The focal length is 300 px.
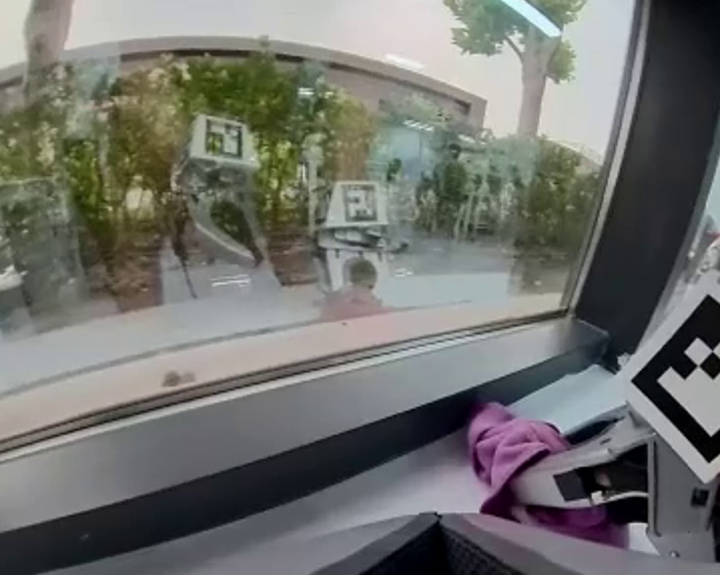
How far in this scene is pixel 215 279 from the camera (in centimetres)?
23.7

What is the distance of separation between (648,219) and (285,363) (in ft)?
1.51

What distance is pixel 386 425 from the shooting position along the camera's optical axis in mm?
199

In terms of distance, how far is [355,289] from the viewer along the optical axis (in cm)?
27.9

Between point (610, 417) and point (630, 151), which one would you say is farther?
point (630, 151)

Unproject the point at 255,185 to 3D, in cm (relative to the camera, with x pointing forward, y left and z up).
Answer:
(23.2, 7.7, 7.7)

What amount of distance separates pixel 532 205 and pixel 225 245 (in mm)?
319

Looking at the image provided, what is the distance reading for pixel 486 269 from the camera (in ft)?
1.08

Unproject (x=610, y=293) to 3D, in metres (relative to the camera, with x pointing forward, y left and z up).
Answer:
(0.344, -0.349, 0.011)

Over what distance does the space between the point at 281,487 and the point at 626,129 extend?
555 millimetres

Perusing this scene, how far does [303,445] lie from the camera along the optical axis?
0.17m

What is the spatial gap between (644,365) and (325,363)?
0.23 metres

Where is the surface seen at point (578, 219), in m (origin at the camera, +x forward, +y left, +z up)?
(0.362, -0.293, 0.112)

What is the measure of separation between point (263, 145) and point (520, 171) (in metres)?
0.25

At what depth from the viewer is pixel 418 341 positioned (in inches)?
11.66

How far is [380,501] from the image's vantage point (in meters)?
0.18

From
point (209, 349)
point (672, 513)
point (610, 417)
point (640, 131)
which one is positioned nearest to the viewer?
point (672, 513)

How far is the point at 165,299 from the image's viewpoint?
0.23m

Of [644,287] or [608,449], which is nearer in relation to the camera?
[608,449]

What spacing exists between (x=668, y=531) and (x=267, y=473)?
23.6cm

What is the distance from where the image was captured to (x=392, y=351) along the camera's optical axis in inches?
10.97

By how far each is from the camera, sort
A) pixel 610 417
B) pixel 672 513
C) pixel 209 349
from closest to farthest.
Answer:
1. pixel 672 513
2. pixel 610 417
3. pixel 209 349

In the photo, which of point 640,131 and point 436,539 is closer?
point 436,539
